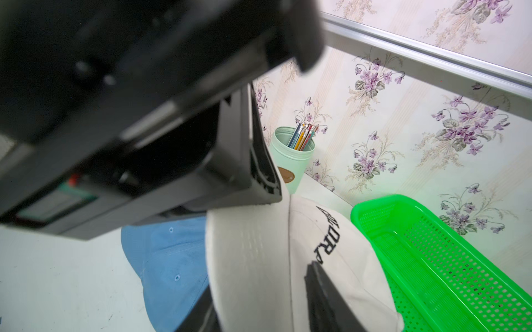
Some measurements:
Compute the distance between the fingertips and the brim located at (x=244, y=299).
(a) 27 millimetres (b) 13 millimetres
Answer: a
